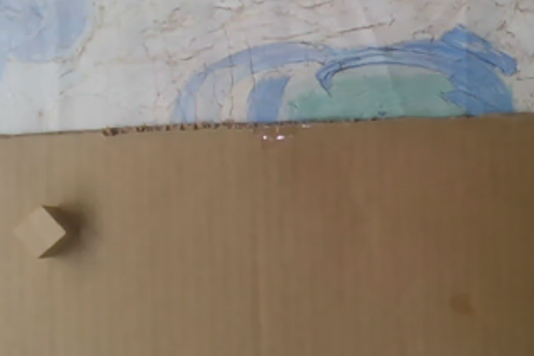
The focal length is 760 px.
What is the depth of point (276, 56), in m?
0.424
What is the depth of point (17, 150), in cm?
41.7
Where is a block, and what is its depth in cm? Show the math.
Position in the image: (42, 229)
Opposite edges: (28, 214), (62, 247)
Apparent size = √((62 − 28)² + (247 − 214)²) = 47 px
Physical size ≈ 2.4 cm
Distance from the camera = focal length × physical size / apparent size = 760 × 2.4 / 47 = 38.8 cm
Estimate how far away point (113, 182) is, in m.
0.418
